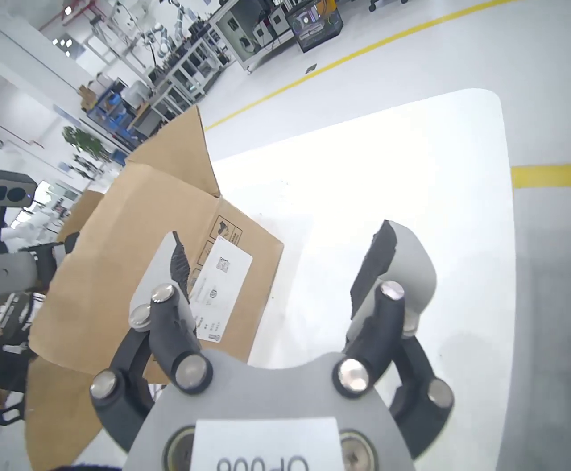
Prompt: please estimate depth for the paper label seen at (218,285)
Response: 30.5 cm.

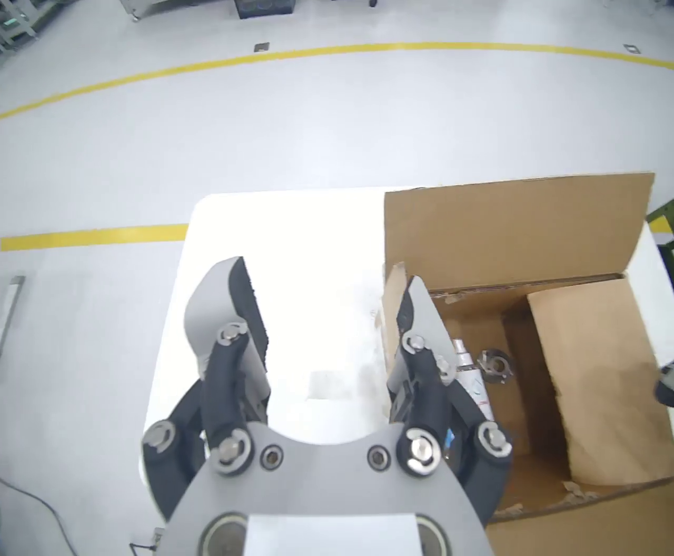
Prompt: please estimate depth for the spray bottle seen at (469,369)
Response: 39.2 cm.

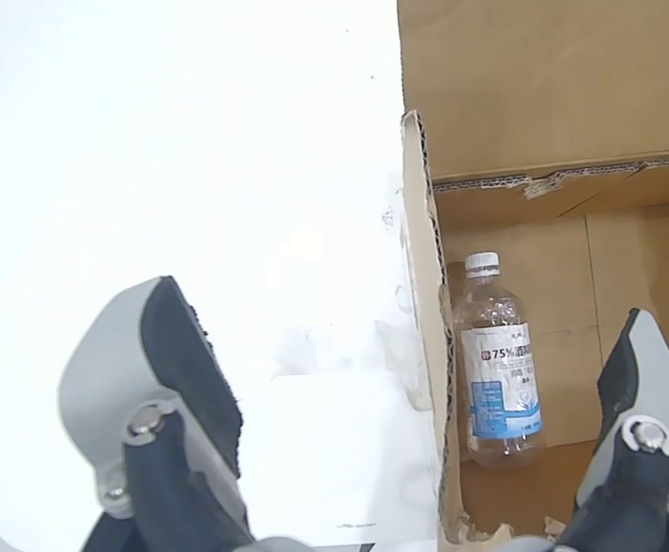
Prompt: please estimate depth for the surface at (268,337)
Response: 42.5 cm.

